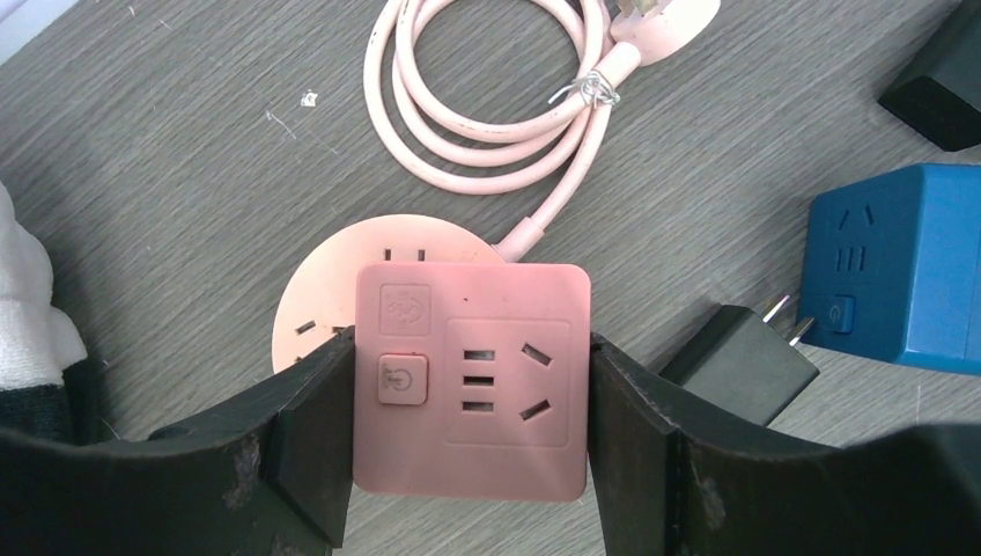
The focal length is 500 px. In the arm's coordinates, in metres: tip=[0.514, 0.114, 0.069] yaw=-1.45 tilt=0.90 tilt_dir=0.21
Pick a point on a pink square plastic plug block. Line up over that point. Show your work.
Pink square plastic plug block: at (471, 330)
Going straight down, the gripper lands at: (474, 344)
Offset right in the picture ≈ 0.003 m
Offset up in the picture ≈ 0.006 m
Picture right, in the arm's axes = (cos(yaw), sin(yaw)) = (cos(-1.45), sin(-1.45)) = (0.121, -0.993)
Picture up, in the arm's axes = (-sin(yaw), cos(yaw)) = (0.993, 0.121)
Move = offset right × picture right + offset up × picture up = 0.003 × (0.121, -0.993) + 0.006 × (0.993, 0.121) = (0.006, -0.002) m
Goal = tip + move = (0.514, 0.114) + (0.006, -0.002) = (0.520, 0.112) m
Length of the move = √(0.006² + (-0.002)²) = 0.006 m
Lined up before moving (within 0.02 m)? 0.006 < 0.02, so yes
